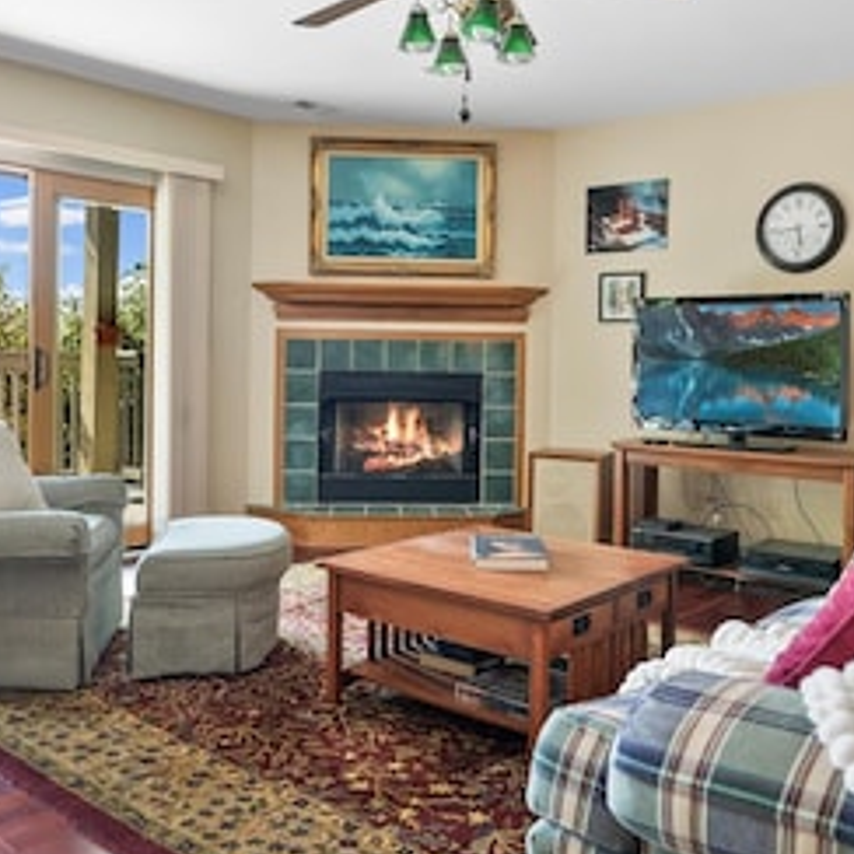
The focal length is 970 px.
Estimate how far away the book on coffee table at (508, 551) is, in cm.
285.1
